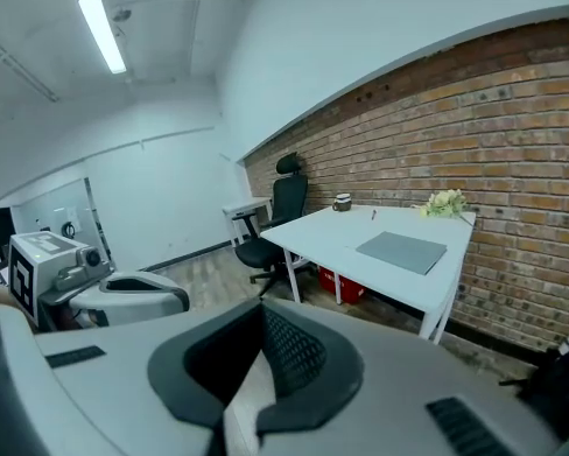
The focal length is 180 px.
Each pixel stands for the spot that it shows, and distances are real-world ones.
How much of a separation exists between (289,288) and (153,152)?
9.218ft

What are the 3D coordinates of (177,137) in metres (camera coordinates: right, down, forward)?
(-1.726, -1.477, 2.337)

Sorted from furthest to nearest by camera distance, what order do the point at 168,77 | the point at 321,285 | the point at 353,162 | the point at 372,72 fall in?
the point at 168,77 → the point at 321,285 → the point at 353,162 → the point at 372,72

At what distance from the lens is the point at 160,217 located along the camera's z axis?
242.7 centimetres

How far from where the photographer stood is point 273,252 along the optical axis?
135.7 centimetres

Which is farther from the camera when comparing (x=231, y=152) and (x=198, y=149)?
(x=231, y=152)

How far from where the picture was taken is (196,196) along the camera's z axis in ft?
8.761

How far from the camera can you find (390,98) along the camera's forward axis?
73.2 cm

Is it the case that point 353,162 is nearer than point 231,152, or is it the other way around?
point 353,162

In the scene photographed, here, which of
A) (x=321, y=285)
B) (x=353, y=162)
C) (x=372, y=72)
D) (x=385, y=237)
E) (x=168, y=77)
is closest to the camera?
(x=385, y=237)

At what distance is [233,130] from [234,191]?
1.058 meters

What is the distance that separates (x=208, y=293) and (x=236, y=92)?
8.372ft

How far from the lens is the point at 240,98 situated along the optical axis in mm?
1880

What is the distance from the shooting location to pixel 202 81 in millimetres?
2311

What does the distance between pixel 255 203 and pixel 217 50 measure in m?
2.457

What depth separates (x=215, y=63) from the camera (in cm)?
206.0

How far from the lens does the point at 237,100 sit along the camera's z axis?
78.12 inches

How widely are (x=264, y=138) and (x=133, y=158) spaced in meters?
2.167

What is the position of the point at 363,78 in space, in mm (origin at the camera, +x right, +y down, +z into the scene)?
(428, -751, 697)

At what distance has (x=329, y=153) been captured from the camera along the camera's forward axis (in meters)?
1.255

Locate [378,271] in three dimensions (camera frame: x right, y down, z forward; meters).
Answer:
(0.237, 0.110, 0.422)

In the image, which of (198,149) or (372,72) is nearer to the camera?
(372,72)

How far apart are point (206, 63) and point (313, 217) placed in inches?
122.66
